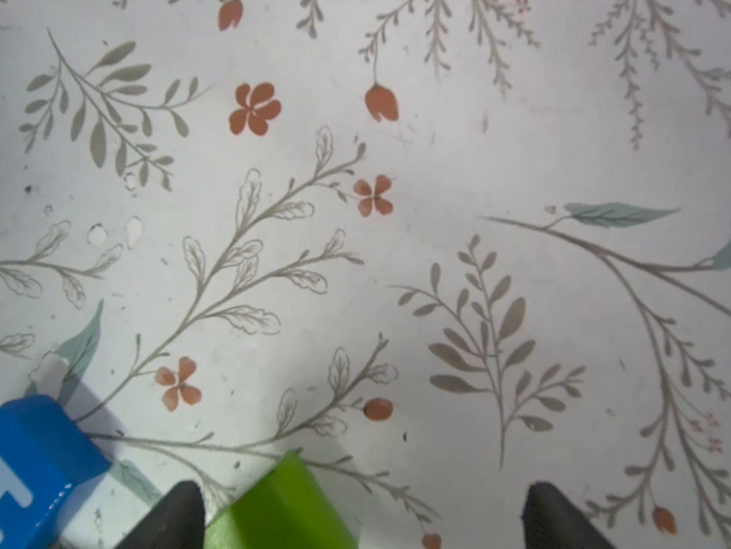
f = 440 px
the block @ (12, 490) side relative to gripper (left/right):
left
the block @ (12, 490) along-axis offset from the fingertips (cm):
1.3
